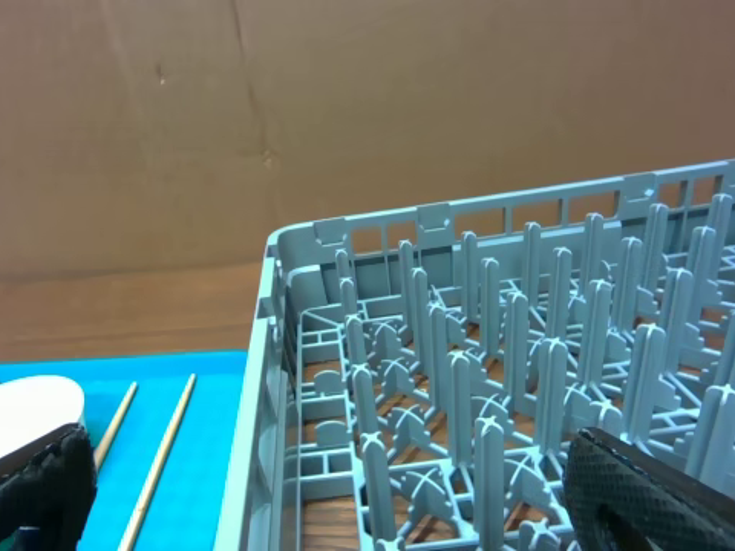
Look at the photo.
pixel column 620, row 348 or pixel column 63, row 245 farther away - Pixel column 63, row 245.
pixel column 386, row 495 or pixel column 336, row 375 farther away - Pixel column 336, row 375.
pixel column 535, row 84 or pixel column 196, row 259 farther away - Pixel column 196, row 259.
depth at pixel column 648, row 490 - 0.075 m.
point-to-point distance pixel column 648, row 490–pixel column 535, row 84 - 0.548 m.
distance from pixel column 63, row 245 to pixel column 196, row 259 - 0.189 m.
